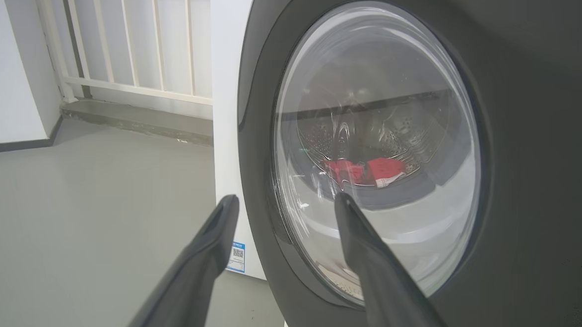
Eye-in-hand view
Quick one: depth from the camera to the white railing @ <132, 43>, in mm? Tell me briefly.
I'd say 1275mm.
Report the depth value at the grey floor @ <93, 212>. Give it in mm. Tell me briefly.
Its depth is about 819mm.
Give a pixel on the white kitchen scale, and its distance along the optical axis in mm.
I can't see the white kitchen scale here.
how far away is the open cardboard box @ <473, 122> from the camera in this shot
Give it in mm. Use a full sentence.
I can't tell, because I don't see any open cardboard box.
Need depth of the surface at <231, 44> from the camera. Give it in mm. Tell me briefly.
Roughly 398mm.
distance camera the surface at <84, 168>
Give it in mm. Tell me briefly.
Maybe 1055mm.
